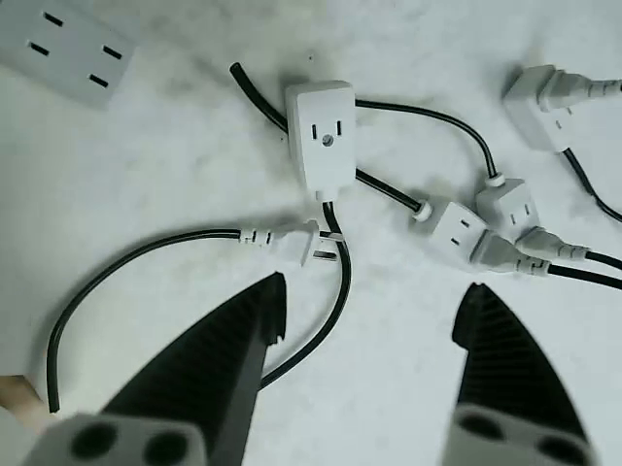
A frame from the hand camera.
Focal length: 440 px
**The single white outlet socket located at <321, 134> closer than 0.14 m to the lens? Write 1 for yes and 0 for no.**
0

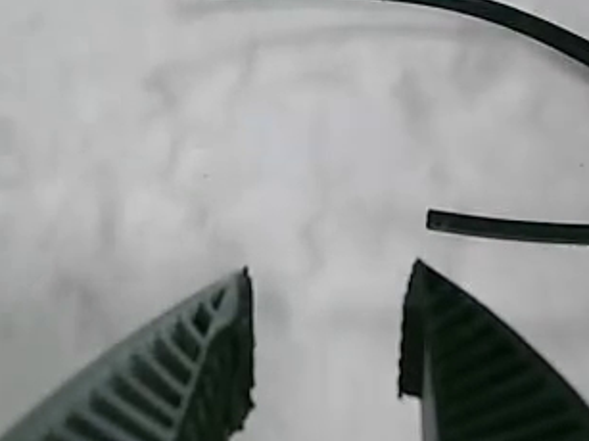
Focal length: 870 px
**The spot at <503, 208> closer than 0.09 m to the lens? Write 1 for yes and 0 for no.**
0

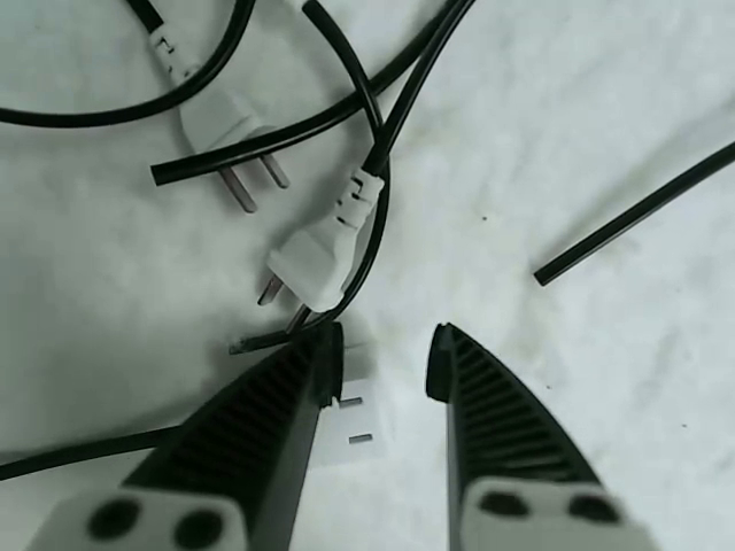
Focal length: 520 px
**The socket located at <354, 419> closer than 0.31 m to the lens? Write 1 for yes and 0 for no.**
1

